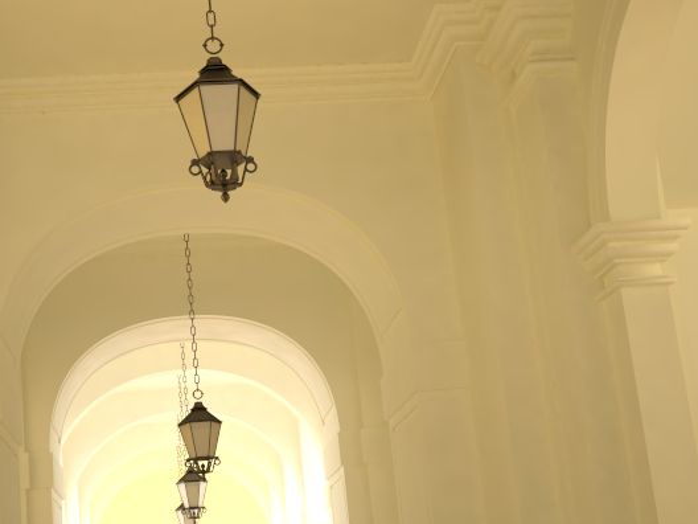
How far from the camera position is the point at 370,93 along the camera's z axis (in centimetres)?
1082

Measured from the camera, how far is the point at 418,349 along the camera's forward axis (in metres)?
10.2

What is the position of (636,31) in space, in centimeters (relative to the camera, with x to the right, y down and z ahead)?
(193, -154, 813)

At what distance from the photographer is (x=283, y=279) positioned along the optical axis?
14.9 meters

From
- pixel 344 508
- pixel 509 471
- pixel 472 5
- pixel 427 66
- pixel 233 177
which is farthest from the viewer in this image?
pixel 344 508

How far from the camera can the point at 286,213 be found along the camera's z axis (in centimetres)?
1104

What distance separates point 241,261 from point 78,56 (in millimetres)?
5334

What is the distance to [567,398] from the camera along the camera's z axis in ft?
28.7

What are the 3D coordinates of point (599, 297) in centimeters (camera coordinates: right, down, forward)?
(182, 26, 860)

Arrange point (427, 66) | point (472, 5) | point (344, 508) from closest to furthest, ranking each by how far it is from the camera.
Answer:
point (472, 5), point (427, 66), point (344, 508)

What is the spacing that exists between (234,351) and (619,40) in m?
12.7

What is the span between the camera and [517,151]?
31.4 ft

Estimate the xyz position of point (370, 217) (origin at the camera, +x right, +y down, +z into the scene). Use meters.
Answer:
(0.19, -0.39, 10.52)

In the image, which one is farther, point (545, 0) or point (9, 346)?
point (9, 346)

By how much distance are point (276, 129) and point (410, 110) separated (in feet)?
4.13

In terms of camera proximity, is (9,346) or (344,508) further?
(344,508)

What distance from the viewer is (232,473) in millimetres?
30605

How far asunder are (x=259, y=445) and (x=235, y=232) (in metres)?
16.1

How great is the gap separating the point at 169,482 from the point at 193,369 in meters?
16.9

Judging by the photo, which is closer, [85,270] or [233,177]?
[233,177]

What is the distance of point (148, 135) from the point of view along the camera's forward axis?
10.4m

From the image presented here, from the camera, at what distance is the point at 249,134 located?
22.0ft

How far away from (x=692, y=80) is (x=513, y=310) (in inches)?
164
